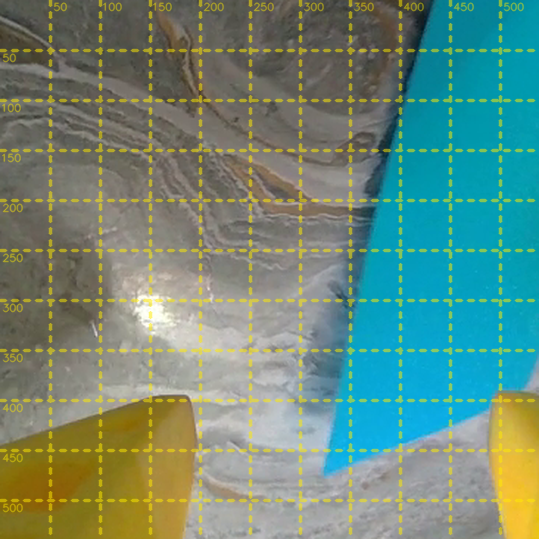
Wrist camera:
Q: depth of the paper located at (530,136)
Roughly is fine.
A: about 14 centimetres
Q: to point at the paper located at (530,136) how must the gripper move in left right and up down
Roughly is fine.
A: right by 5 centimetres; up by 3 centimetres
